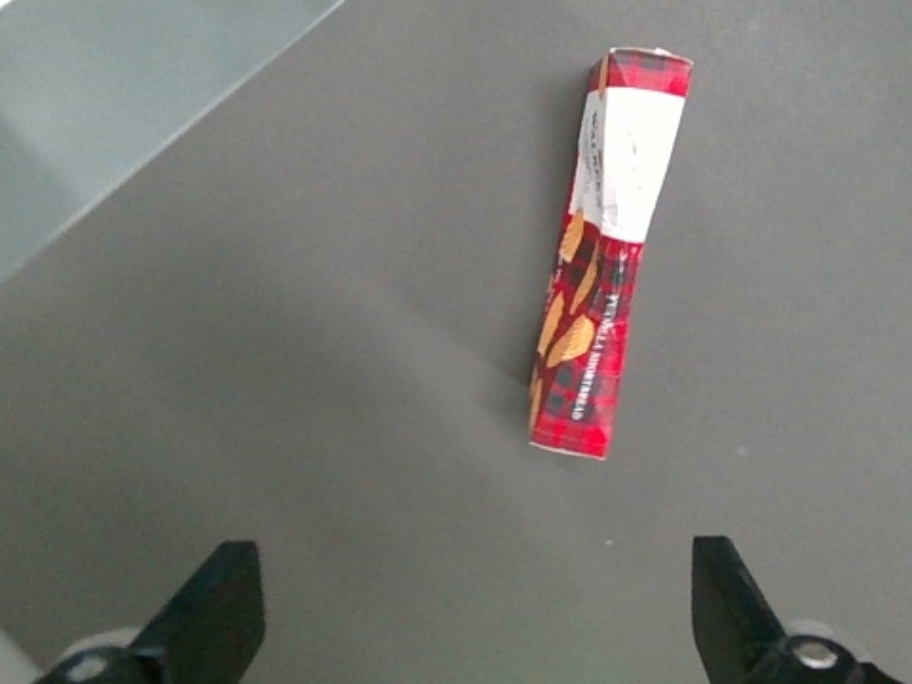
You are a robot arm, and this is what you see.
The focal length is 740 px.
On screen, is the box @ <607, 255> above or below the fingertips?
above
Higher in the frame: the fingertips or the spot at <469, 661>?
the fingertips
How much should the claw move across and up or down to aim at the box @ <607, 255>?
5.3 cm to the right / 4.5 cm up
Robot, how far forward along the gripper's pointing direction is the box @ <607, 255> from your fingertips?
21.3 cm
